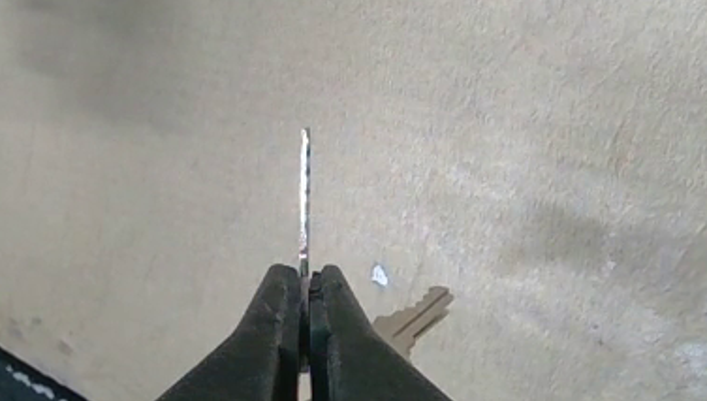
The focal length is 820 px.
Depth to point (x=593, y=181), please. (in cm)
Its depth is about 18.1 cm.
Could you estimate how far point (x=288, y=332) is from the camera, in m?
0.110 m or so.
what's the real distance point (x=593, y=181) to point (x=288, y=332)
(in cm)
I'd say 9.6 cm.
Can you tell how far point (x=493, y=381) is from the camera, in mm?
Close to 208 mm.
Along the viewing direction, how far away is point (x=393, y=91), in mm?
205 mm, roughly.
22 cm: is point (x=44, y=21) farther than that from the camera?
Yep.
